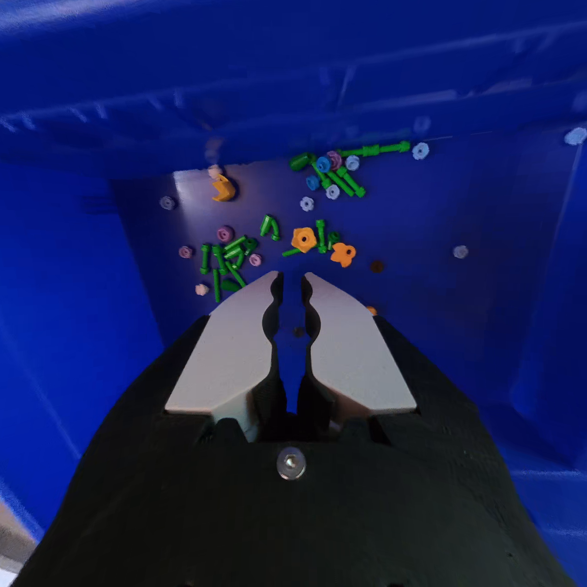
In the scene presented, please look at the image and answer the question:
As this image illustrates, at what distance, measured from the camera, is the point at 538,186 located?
13.4 cm

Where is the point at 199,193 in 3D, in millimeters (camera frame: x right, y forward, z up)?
(-56, 147, 60)

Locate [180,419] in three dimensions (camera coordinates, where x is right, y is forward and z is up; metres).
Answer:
(-0.028, 0.061, -0.031)

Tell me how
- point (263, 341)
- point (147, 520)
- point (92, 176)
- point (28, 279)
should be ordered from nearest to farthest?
point (147, 520), point (263, 341), point (28, 279), point (92, 176)

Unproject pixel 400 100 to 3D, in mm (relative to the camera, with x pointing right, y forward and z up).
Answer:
(36, 83, 65)

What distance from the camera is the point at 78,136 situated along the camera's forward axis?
3.42 inches

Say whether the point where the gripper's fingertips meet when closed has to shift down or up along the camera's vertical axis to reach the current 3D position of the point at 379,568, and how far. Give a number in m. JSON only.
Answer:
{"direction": "down", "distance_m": 0.051}

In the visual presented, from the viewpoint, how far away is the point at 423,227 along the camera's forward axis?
146 millimetres

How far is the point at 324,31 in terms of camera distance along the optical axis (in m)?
0.051

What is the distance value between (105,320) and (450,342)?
22.0cm

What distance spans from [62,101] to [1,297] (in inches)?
3.20

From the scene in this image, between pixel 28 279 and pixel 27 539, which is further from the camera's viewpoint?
pixel 27 539

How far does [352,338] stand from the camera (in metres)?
0.084

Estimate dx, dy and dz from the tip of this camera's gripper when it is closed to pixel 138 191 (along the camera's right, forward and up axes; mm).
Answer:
(-93, 5, 52)

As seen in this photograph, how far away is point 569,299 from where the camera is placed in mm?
141

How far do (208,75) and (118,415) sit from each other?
0.088m

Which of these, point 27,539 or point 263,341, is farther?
point 27,539

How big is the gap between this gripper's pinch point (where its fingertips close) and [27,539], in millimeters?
425

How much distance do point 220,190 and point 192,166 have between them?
0.019 meters

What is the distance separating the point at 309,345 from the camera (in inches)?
3.24

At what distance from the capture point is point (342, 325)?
9.0 centimetres

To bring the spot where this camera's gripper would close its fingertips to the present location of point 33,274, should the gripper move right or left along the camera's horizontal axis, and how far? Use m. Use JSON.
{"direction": "left", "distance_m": 0.114}

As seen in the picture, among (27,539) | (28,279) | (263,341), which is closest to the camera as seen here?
(263,341)

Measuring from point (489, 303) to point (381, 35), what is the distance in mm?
162

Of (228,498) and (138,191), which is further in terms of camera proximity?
(138,191)

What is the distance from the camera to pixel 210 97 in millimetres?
72

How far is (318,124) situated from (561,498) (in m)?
0.233
